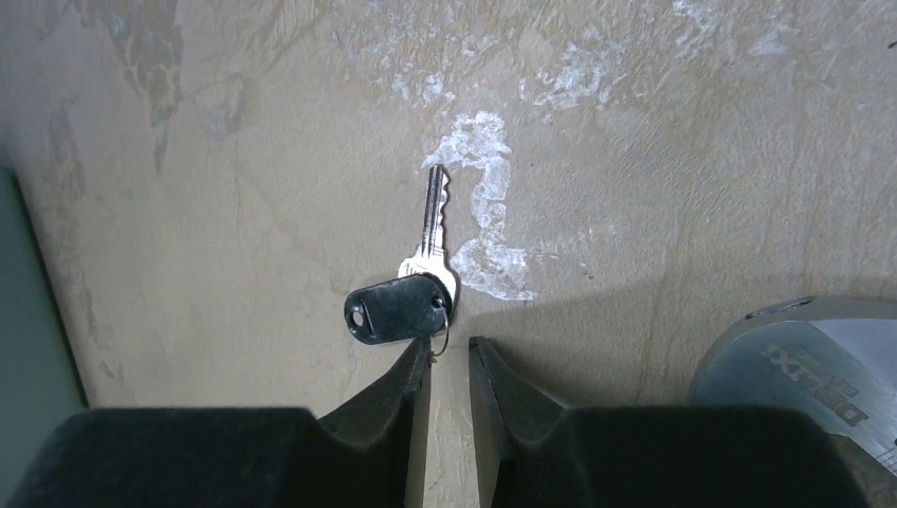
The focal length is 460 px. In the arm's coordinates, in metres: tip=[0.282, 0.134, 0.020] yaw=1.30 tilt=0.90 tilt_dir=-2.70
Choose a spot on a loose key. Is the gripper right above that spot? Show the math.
Loose key: at (432, 260)
Going straight down, the gripper lands at: (468, 334)
Offset right in the picture ≈ -0.015 m
Offset up in the picture ≈ 0.023 m
Picture right, in the arm's axes = (cos(yaw), sin(yaw)) = (cos(1.30), sin(1.30)) = (0.267, 0.964)
Picture up, in the arm's axes = (-sin(yaw), cos(yaw)) = (-0.964, 0.267)
Move = offset right × picture right + offset up × picture up = -0.015 × (0.267, 0.964) + 0.023 × (-0.964, 0.267) = (-0.026, -0.008) m
New position = tip + move = (0.282, 0.134) + (-0.026, -0.008) = (0.256, 0.126) m
Length of the move = √((-0.026)² + (-0.008)²) = 0.027 m
Lined up (within 0.02 m)? 0.027 ≥ 0.02, so no
